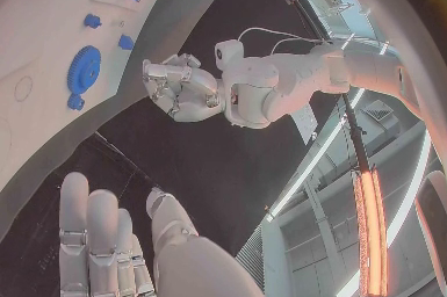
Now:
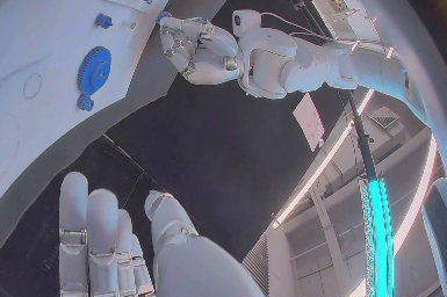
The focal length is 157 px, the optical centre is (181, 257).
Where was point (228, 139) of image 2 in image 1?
[220, 134]
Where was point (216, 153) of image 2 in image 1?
[209, 148]
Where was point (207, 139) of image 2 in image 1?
[199, 134]
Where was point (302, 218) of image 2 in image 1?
[296, 211]
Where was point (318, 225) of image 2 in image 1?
[312, 218]
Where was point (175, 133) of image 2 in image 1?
[168, 129]
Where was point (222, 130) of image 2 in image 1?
[214, 125]
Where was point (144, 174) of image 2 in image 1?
[137, 171]
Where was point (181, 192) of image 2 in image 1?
[175, 187]
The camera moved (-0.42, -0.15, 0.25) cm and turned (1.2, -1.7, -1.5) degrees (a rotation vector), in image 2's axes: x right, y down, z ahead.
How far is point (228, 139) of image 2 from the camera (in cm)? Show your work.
Same point in image 1: (220, 134)
Lens distortion: too large to triangulate
Depth by eye ≈ 83.9 cm
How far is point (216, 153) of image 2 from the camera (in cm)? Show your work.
Same point in image 1: (209, 148)
Lens distortion: too large to triangulate
Depth by eye ≈ 87.5 cm
